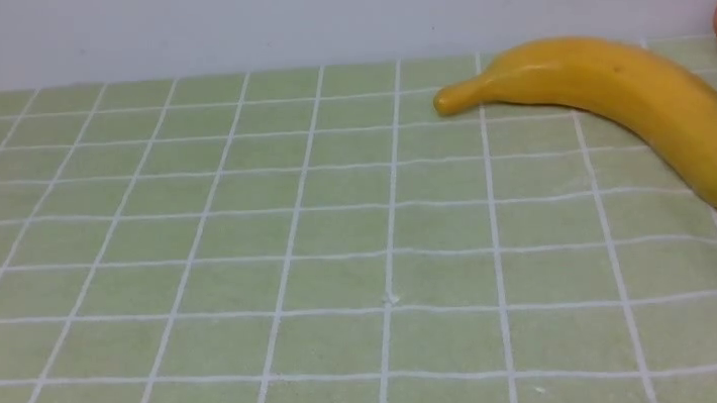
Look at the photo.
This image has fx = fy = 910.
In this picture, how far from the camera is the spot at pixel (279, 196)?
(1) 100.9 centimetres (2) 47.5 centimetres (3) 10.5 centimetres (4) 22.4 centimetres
2
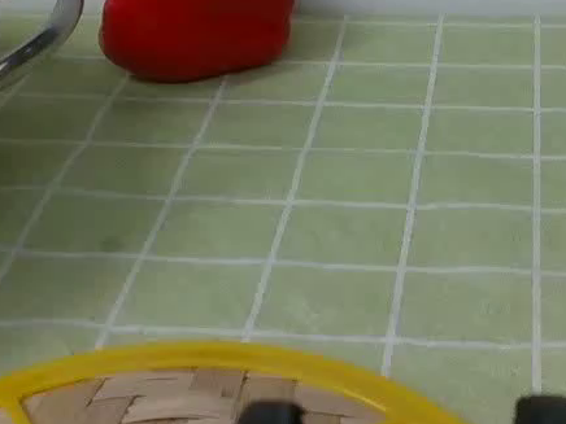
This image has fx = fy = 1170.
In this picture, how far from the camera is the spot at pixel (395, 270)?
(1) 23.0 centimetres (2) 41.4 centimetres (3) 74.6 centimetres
2
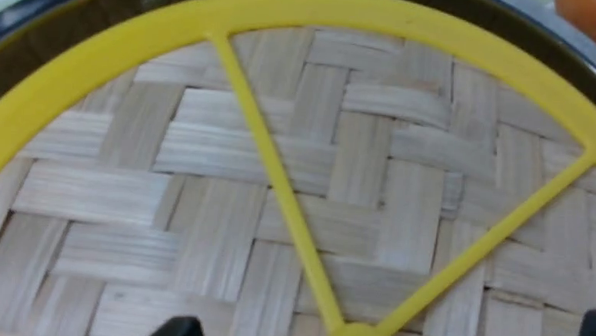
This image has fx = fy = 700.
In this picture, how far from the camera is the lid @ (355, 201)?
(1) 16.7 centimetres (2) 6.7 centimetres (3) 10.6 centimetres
1
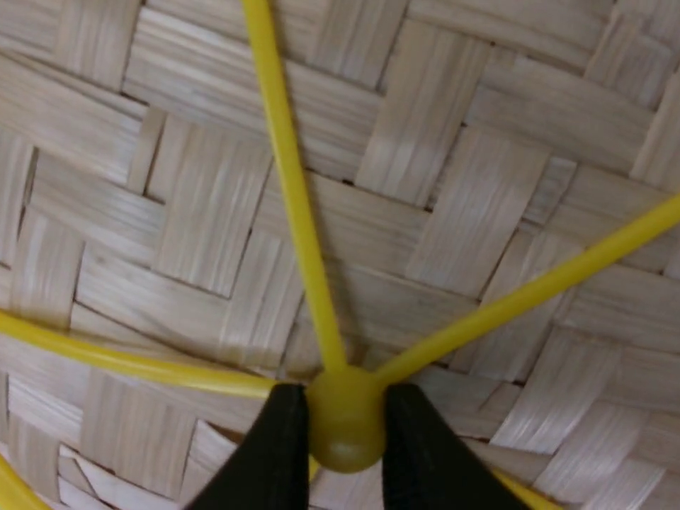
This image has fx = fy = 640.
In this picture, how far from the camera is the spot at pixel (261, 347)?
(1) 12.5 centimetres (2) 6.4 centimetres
1
